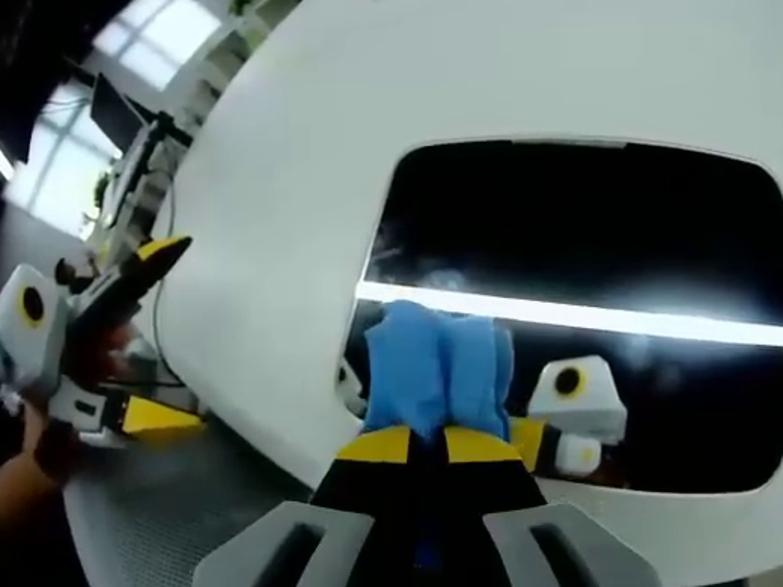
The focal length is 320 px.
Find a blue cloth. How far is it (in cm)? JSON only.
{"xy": [440, 364], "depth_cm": 11.4}
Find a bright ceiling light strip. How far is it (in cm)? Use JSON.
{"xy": [536, 312], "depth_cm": 12.6}
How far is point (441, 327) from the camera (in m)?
0.120
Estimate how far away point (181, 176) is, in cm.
49.8
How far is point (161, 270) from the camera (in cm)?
20.4
